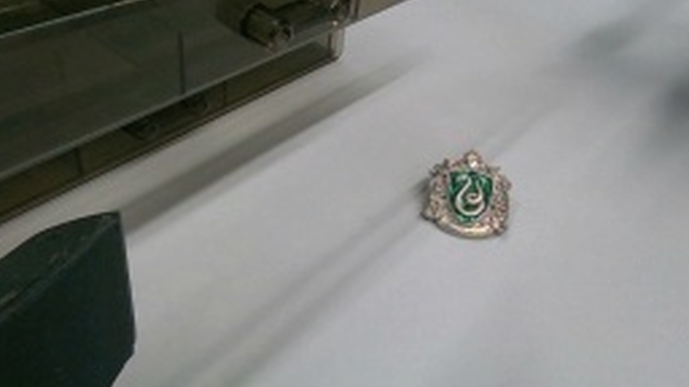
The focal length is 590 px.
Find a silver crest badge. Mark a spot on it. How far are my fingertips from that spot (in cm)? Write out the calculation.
Where the fingertips would meet: at (413, 232), depth ≈ 11.4 cm
Silver crest badge: at (469, 186), depth ≈ 23.7 cm
Ahead = object depth − fingertip depth = 23.7 − 11.4 = 12.3 cm
Right of the fingertips ≈ 3.3 cm
Down from the fingertips ≈ -1.0 cm
Distance = √(ahead² + right² + down²) = √(12.3² + 3.3² + (-1.0)²) = 12.8 cm
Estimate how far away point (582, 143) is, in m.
0.295
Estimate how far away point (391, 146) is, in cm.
27.0
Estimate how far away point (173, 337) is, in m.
0.181
